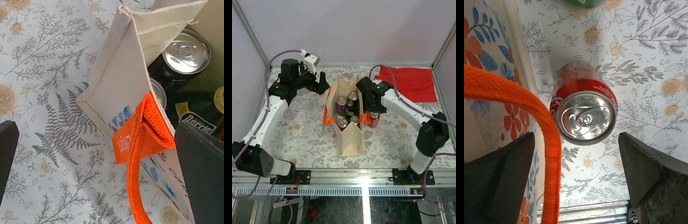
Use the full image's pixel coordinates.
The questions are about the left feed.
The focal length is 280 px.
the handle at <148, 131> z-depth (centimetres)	18
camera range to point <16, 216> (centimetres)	39
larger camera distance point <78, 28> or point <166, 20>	point <78, 28>
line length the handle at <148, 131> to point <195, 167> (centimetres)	6
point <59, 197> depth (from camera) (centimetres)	40
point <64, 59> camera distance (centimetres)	44
